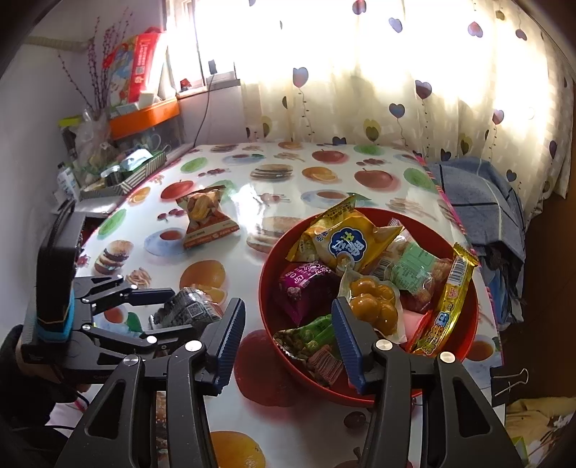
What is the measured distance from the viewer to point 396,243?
0.202m

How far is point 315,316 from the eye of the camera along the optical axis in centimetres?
18.8

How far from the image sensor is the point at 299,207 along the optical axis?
0.361 metres

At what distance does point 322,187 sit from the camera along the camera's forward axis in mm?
405

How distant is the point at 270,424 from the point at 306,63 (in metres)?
0.717

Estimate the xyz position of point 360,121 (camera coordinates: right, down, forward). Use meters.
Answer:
(0.224, -0.378, 0.573)

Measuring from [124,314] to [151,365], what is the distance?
236mm

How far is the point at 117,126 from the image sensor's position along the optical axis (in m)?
0.566

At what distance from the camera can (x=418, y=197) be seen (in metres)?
0.358

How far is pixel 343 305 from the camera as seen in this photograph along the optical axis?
4.22 inches

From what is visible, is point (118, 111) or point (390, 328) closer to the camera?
point (390, 328)

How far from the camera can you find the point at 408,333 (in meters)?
0.152

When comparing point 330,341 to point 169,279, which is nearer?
point 330,341

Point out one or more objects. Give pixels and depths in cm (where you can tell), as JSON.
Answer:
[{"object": "blue cloth", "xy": [476, 190]}, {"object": "basket", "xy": [273, 266], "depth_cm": 21.8}]

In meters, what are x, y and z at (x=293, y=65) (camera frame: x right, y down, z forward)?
(0.017, -0.499, 0.466)

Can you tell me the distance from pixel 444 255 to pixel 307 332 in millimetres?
179

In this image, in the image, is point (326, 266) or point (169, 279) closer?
point (326, 266)

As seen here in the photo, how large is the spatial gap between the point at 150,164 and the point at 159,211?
0.312m
